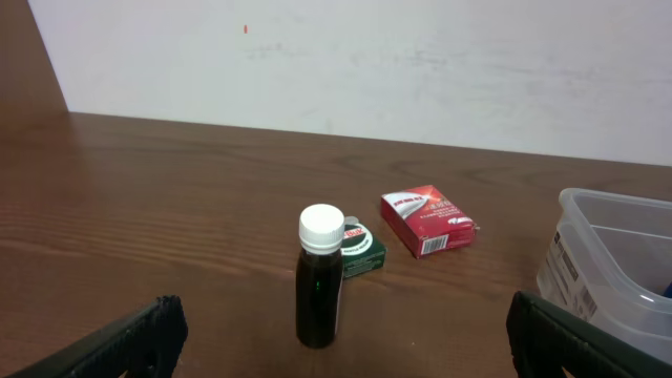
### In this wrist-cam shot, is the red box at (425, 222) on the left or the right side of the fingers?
Right.

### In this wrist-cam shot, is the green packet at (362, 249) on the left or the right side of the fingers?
Right.

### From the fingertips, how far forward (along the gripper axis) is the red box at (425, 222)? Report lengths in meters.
About 0.235 meters.

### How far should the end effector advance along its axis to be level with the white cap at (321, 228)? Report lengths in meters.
About 0.108 meters.

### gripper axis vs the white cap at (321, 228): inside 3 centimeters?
No.

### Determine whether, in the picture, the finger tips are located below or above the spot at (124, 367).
Above.

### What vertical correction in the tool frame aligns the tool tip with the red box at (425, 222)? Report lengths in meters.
Down by 0.116 meters.

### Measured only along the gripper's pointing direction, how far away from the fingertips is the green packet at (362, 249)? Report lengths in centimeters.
About 19.5 centimeters.

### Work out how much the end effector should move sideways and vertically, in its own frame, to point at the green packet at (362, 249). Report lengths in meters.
Right by 0.024 meters / down by 0.121 meters.

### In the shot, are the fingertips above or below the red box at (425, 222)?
Below.

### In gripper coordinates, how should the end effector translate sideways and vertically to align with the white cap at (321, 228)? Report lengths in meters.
Left by 0.009 meters / down by 0.042 meters.

